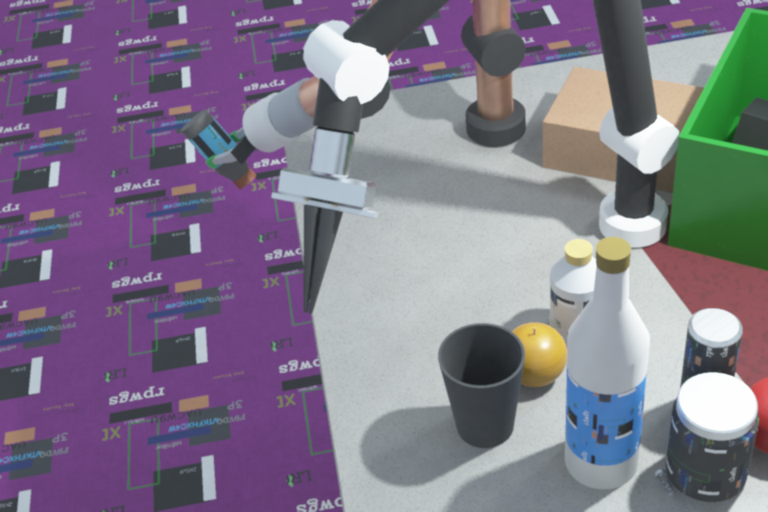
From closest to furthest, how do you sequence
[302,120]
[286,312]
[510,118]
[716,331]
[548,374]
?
[716,331] → [548,374] → [302,120] → [510,118] → [286,312]

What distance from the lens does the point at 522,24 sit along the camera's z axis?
3219mm

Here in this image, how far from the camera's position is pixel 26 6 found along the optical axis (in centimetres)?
358.0

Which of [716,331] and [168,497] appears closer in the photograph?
[716,331]

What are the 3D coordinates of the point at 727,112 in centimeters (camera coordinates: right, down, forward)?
(46.1, -19.3, 151.0)

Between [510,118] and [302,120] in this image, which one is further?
[510,118]

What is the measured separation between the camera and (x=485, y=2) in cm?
145.4

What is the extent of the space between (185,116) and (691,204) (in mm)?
1943

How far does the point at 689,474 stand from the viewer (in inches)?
43.69

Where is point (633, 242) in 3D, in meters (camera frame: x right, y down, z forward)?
(0.311, -0.016, 1.404)

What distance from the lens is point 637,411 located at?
1.088 m

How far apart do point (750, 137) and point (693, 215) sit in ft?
0.599

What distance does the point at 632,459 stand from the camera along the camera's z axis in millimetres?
1138

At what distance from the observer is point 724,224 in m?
1.347

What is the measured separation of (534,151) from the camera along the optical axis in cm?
157.7

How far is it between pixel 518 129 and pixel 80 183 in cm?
160.3

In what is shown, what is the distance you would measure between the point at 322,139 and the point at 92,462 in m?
1.258
